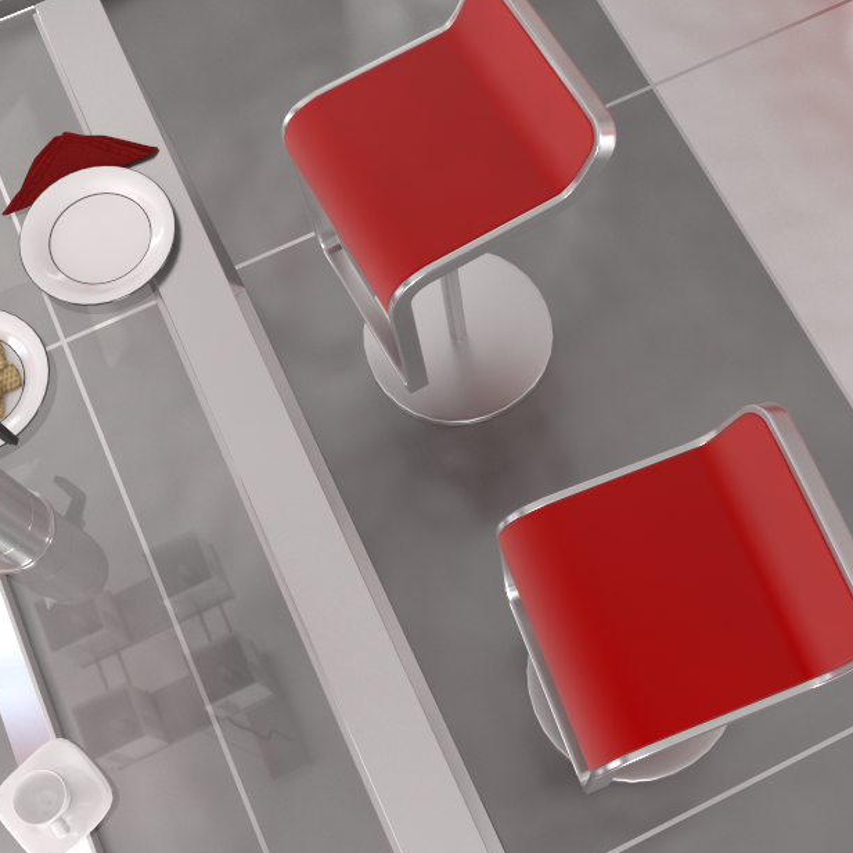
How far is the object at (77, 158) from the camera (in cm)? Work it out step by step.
Edges: (3, 212), (157, 148)
True size ≈ 23.6 cm
Size in pixels = sqrt((157 - 3)^2 + (212 - 148)^2) = 167 px
Focal length ≈ 1230 px
Depth = focal length * true size / size in pixels = 1230 * 23.6 / 167 = 173.8 cm
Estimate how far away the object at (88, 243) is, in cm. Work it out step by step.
Edges: (21, 234), (175, 234)
True size ≈ 21.3 cm
Size in pixels = 175 - 21 = 154 px
Depth = focal length * true size / size in pixels = 1230 * 21.3 / 154 = 170.1 cm
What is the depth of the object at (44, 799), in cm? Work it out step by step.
Edges: (57, 774), (58, 837)
True size ≈ 7.3 cm
Size in pixels = sqrt((58 - 57)^2 + (837 - 774)^2) = 63 px
Depth = focal length * true size / size in pixels = 1230 * 7.3 / 63 = 142.5 cm
